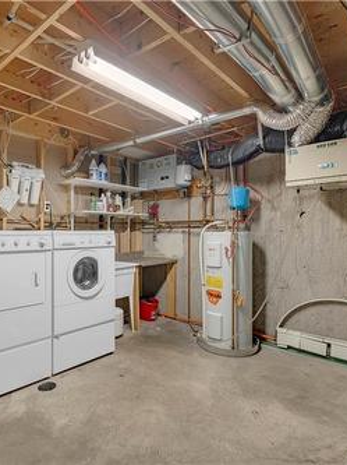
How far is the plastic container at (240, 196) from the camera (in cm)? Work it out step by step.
Edge pixels: (239, 185), (239, 211)
Physical span: about 28.6 cm
Apparent span = 211 - 185 = 26 px
Focal length: about 290 px
Depth = focal length * physical span / apparent span = 290 * 28.6 / 26 = 319.0 cm
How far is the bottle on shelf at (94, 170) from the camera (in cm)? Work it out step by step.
Edge pixels: (94, 157), (93, 180)
Physical span: about 28.9 cm
Apparent span = sqrt((94 - 93)^2 + (180 - 157)^2) = 23 px
Depth = focal length * physical span / apparent span = 290 * 28.9 / 23 = 364.4 cm
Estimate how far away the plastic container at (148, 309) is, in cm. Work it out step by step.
Edge pixels: (149, 297), (149, 321)
Physical span: about 34.4 cm
Apparent span = 321 - 297 = 24 px
Depth = focal length * physical span / apparent span = 290 * 34.4 / 24 = 415.7 cm
